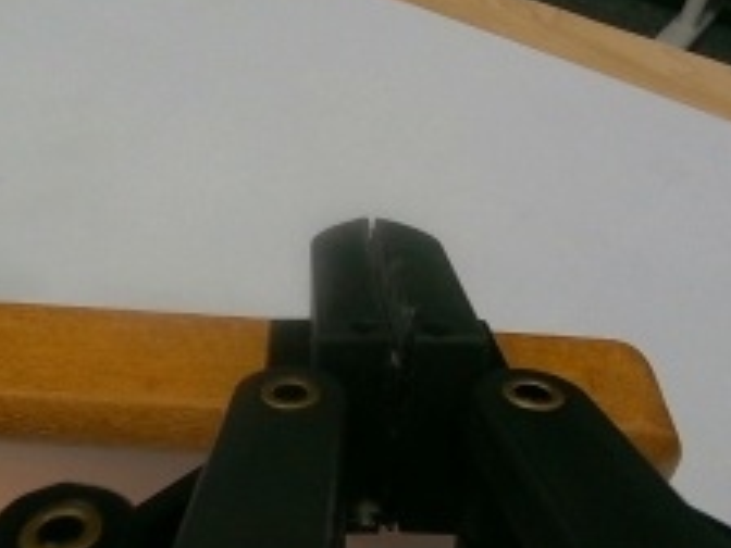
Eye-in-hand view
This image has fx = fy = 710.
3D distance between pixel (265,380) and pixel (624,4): 77.9 inches.
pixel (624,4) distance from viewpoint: 71.3 inches.
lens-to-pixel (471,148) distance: 13.6 inches.
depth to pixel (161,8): 16.4 inches.
